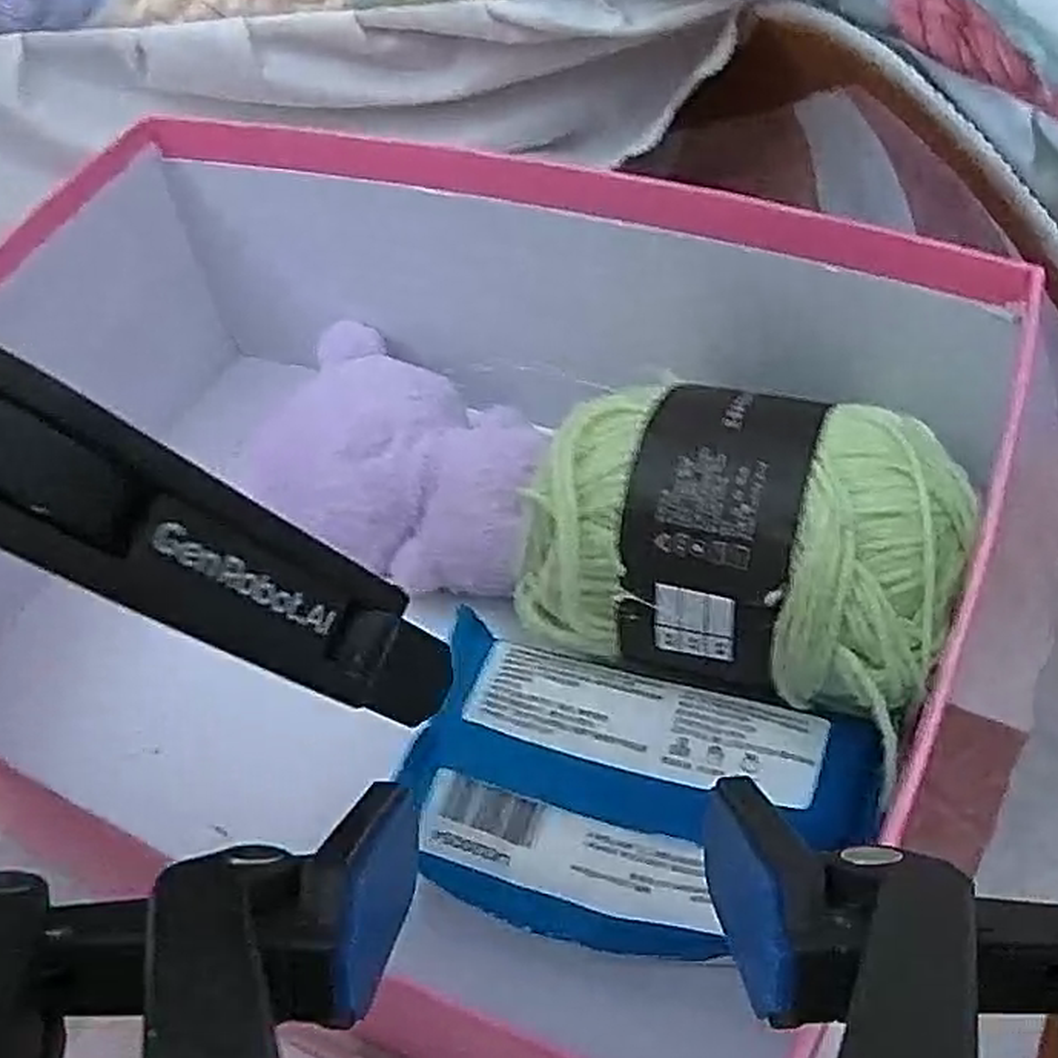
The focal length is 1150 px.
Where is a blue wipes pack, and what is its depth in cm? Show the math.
Location: (564, 777)
Edges: (596, 948), (671, 681)
Apparent span = √((671 - 596)² + (948 - 681)²) = 277 px
Real span ≈ 7.1 cm
Distance = focal length · real span / apparent span = 1150 · 7.1 / 277 = 29.5 cm
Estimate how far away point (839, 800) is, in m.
0.27
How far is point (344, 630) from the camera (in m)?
0.15
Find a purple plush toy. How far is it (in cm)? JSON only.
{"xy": [376, 459], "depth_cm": 33.1}
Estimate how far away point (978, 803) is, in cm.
28.8
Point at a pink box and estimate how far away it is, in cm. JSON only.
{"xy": [180, 278], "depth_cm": 38.6}
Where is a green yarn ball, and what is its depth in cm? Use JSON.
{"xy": [888, 515], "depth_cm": 25.8}
